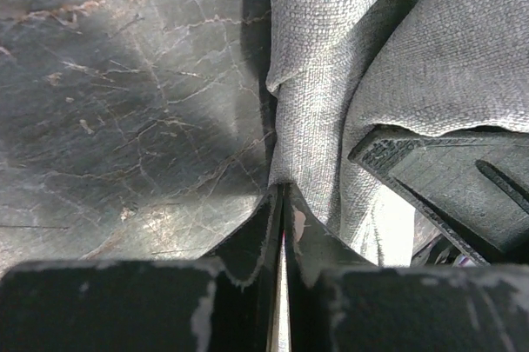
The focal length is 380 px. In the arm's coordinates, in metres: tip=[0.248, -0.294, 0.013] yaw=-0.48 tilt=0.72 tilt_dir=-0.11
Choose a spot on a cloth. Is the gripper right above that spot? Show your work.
Cloth: pixel (451, 48)
Spot straight below the gripper: (273, 184)
Gap right in the image ≈ 0.034 m
Gap up in the image ≈ 0.062 m
Image right, in the arm's axes = (cos(yaw), sin(yaw)) = (cos(-0.48), sin(-0.48)) = (0.887, -0.462)
Image up, in the arm's axes = (-sin(yaw), cos(yaw)) = (0.462, 0.887)
Move = gap right * image right + gap up * image up = 0.034 * (0.887, -0.462) + 0.062 * (0.462, 0.887) = (0.059, 0.039) m
New position = tip + move = (0.248, -0.294) + (0.059, 0.039) = (0.307, -0.255) m
Length of the move = sqrt(0.059^2 + 0.039^2) = 0.071 m
Lined up (within 0.02 m)? 0.071 >= 0.02, so no
